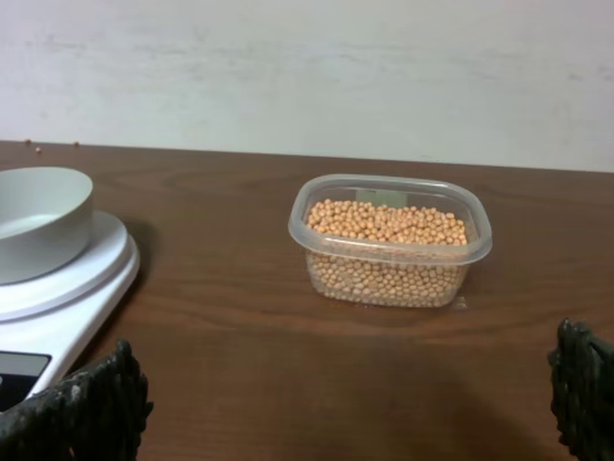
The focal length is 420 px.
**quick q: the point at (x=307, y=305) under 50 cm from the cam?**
yes

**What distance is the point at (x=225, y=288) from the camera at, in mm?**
approximately 369 mm

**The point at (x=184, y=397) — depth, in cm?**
approximately 27.8 cm

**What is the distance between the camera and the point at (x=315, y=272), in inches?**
approximately 13.4 in

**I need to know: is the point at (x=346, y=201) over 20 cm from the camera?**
yes

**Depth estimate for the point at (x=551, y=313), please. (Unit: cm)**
approximately 33.4 cm

